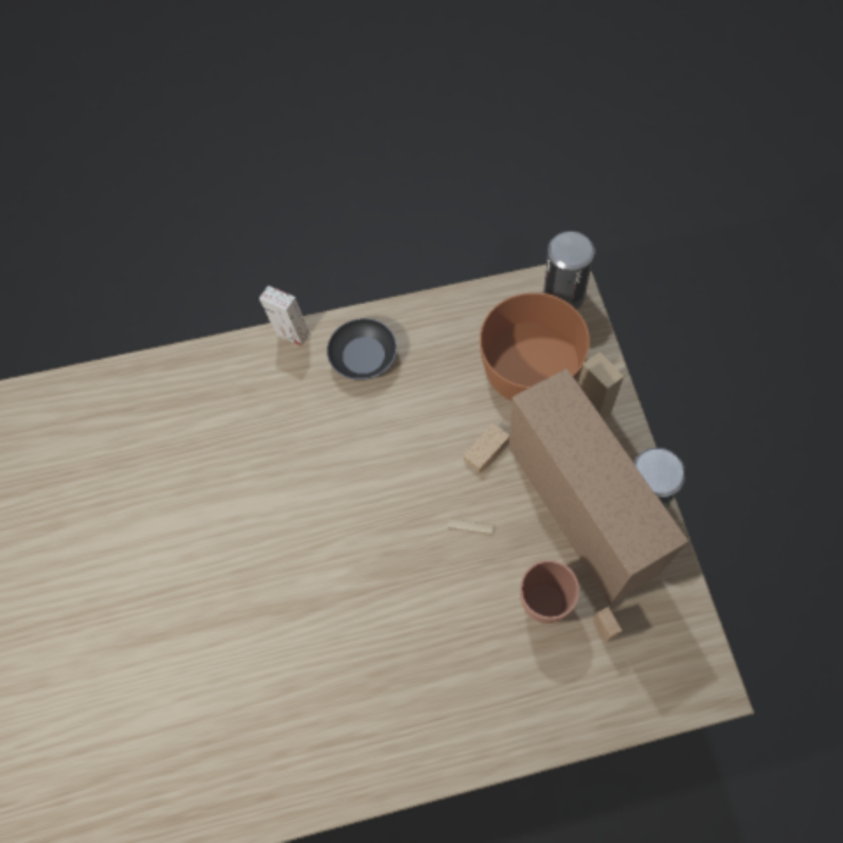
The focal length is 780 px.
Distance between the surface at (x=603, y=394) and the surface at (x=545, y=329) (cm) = 19.2
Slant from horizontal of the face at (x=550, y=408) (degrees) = 0
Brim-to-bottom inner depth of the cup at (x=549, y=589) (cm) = 8.0
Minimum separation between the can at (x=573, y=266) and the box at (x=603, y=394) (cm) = 13.5
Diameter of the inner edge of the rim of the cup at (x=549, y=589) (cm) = 6.7
